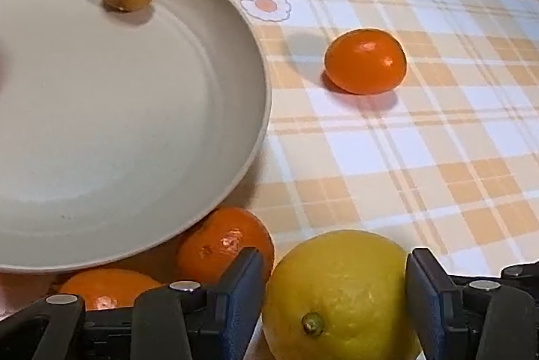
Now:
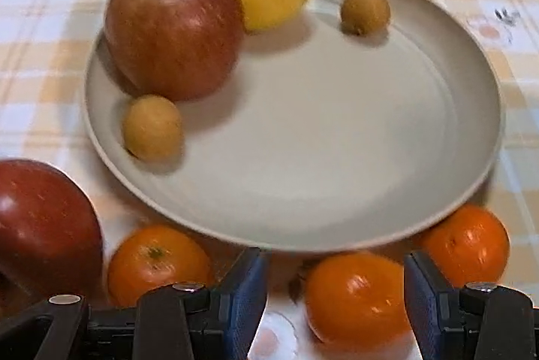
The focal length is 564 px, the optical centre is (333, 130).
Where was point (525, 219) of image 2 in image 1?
[298, 212]
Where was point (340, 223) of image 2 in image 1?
[92, 229]
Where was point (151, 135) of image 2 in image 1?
out of view
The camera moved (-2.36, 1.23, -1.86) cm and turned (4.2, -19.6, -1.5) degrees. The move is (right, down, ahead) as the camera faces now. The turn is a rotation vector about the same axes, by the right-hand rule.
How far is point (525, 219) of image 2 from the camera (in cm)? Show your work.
Same point in image 1: (298, 212)
Lens distortion: too large to triangulate
Depth by eye ~ 24.5 cm
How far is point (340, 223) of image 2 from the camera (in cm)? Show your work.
Same point in image 1: (92, 229)
Lens distortion: too large to triangulate
Depth by eye ~ 22.6 cm
